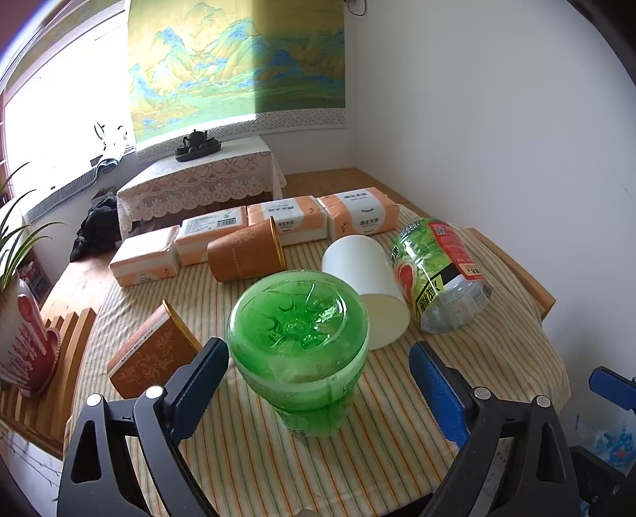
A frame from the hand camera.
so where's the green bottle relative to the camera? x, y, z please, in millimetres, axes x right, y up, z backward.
[-9, -23, -99]
